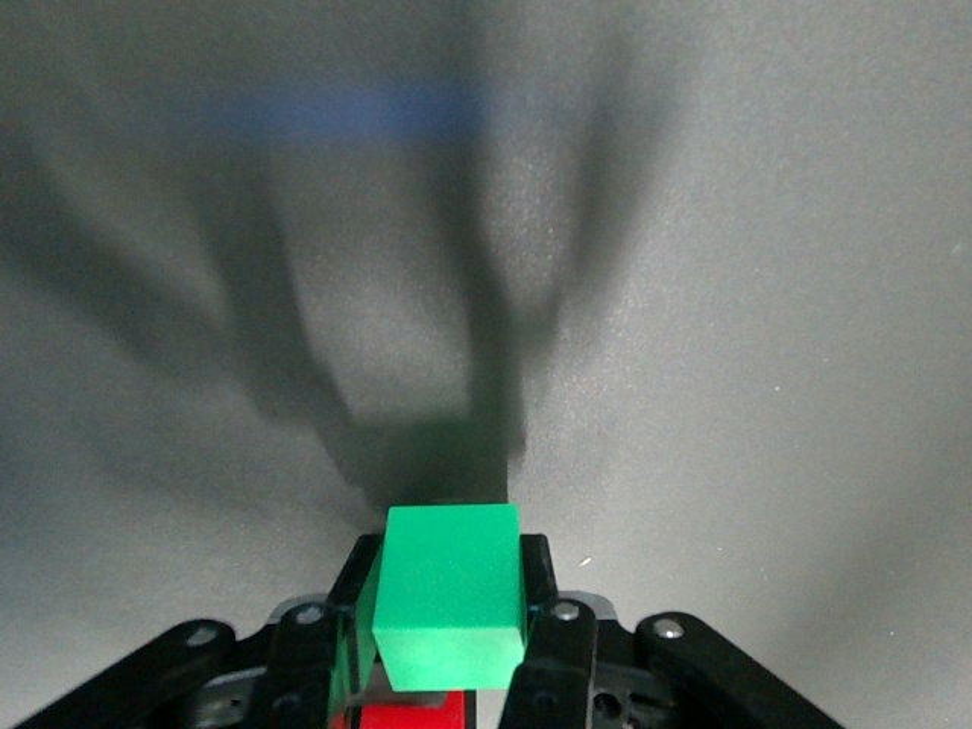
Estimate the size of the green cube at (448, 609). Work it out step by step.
Real span ~ 4.3 cm
Opposite edges: (448, 506), (448, 690)
Span in the image = 690 - 506 = 184 px
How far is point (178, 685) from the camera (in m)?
0.098
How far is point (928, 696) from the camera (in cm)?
29.6
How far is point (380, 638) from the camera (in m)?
0.128
